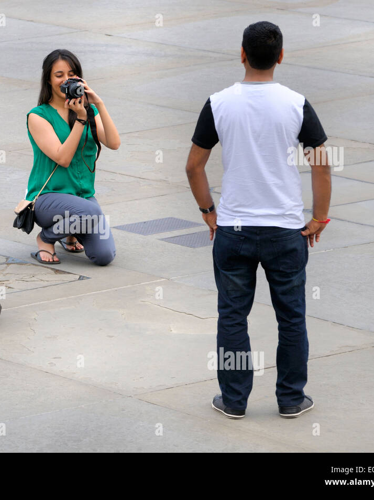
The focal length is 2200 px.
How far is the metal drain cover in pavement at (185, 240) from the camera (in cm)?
1561.7
